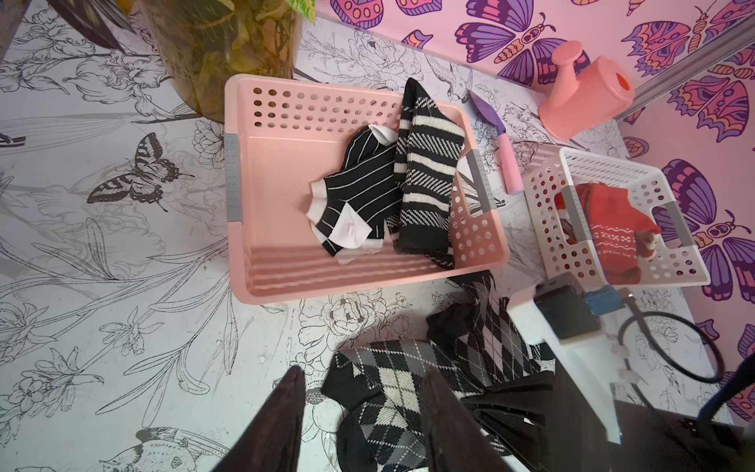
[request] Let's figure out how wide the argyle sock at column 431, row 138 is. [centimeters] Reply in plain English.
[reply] For the argyle sock at column 431, row 138, the width is 8.5 cm.
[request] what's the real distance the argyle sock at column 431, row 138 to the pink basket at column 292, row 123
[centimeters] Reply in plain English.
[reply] The distance from the argyle sock at column 431, row 138 to the pink basket at column 292, row 123 is 17.3 cm.
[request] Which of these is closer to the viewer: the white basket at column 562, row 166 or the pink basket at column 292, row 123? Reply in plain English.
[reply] Of the white basket at column 562, row 166 and the pink basket at column 292, row 123, the shallower in depth is the pink basket.
